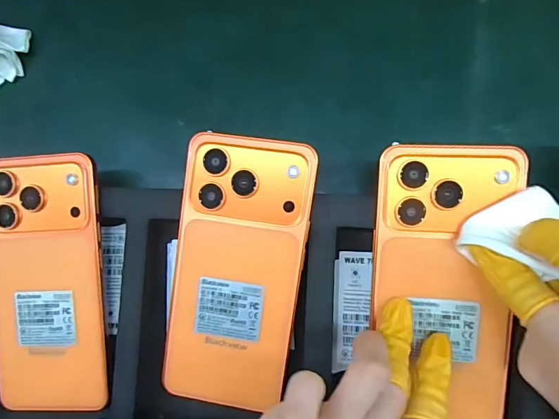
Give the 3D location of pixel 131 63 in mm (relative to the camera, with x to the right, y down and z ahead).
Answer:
(-108, -106, 294)

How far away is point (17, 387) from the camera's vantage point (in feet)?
0.830

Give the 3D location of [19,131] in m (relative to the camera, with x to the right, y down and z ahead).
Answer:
(-0.196, -0.059, 0.296)

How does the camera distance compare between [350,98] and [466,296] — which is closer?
[466,296]

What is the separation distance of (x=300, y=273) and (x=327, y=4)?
18.4cm

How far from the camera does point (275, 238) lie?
0.241m

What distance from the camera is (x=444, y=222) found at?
23.3 cm

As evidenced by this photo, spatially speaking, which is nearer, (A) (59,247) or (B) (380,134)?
(A) (59,247)

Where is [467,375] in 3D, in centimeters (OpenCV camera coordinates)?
(10.7, 9.5, 24.0)

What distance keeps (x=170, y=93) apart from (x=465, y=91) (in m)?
0.199

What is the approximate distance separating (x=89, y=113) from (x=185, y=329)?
0.174 metres

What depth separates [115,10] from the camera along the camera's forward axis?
0.980 ft

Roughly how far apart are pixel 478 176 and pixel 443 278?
5.9 cm

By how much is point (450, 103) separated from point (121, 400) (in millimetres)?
283

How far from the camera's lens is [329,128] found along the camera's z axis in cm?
28.3

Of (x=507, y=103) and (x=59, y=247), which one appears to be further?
(x=507, y=103)

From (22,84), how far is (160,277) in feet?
0.614

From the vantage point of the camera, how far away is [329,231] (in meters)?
0.249

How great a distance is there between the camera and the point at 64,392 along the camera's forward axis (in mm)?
253

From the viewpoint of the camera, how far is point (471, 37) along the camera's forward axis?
11.21 inches

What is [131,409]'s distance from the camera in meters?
0.239
